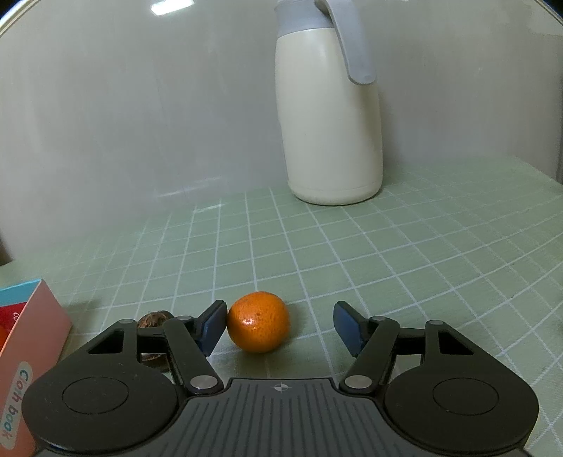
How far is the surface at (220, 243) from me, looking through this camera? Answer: Approximately 27.6 centimeters.
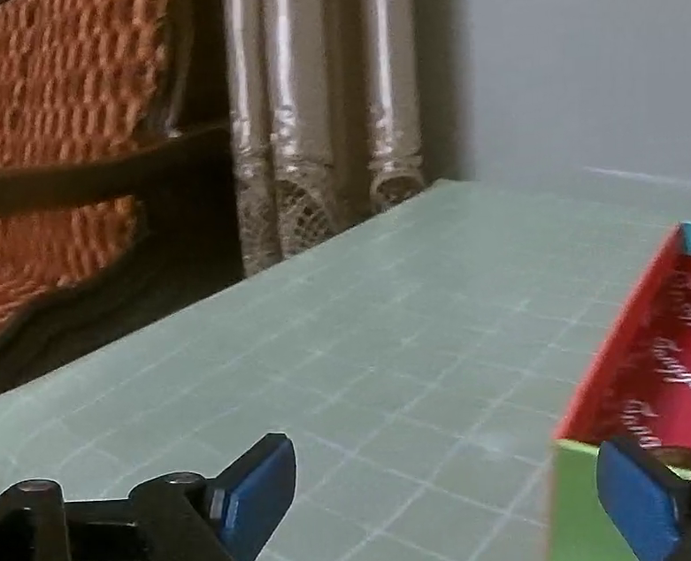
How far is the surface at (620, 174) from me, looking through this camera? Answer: Approximately 62.6 centimeters.
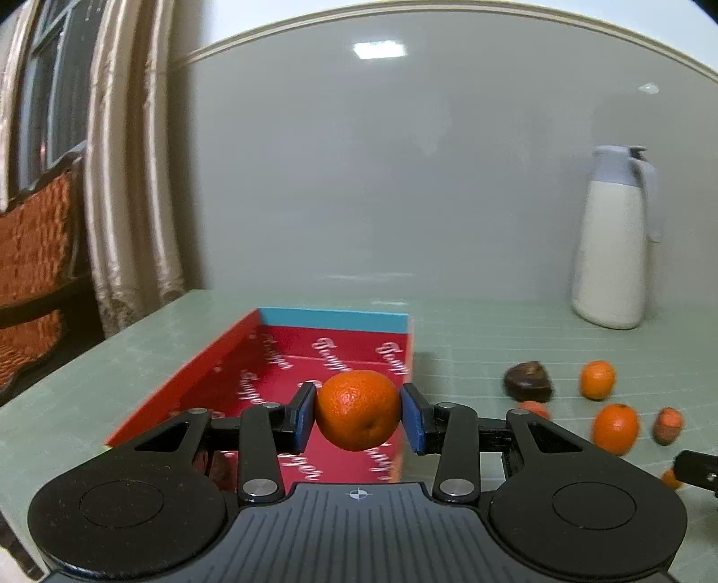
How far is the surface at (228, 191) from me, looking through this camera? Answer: Approximately 60.7 centimeters.
